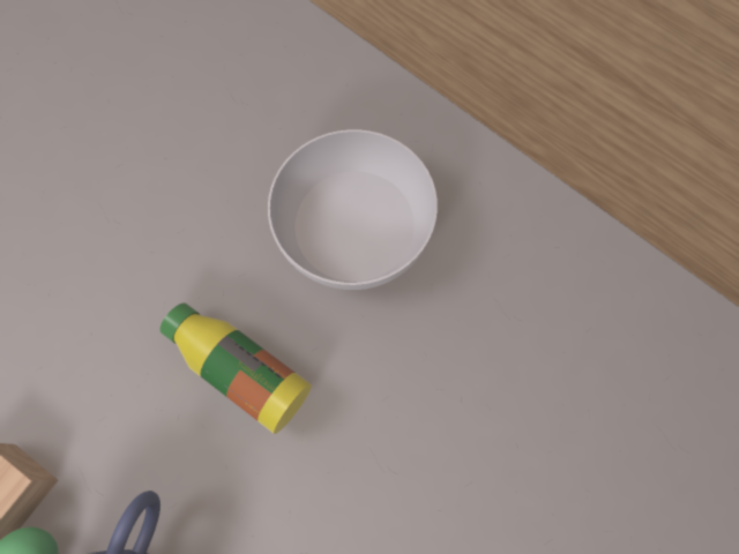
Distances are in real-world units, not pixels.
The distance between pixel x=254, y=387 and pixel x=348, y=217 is 165 mm.
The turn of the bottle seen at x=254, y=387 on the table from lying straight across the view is 36°.
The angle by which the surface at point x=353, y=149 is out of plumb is 18°.
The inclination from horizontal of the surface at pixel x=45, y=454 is 0°.
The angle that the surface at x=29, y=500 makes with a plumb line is 0°.
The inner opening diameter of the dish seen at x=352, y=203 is 129 mm.
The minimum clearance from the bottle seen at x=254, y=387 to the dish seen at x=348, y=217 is 64 mm.
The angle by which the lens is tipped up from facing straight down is 18°.
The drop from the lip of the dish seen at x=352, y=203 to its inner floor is 42 mm.
